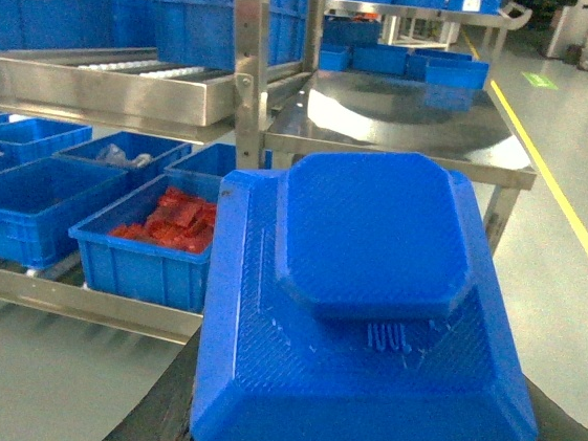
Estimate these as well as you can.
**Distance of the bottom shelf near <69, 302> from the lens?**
42.0 inches

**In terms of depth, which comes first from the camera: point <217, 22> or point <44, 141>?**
Point <217, 22>

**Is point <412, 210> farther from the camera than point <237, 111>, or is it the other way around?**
Point <237, 111>

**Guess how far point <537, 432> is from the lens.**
2.5 inches

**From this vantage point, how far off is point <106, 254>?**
39.7 inches

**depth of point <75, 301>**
41.8 inches

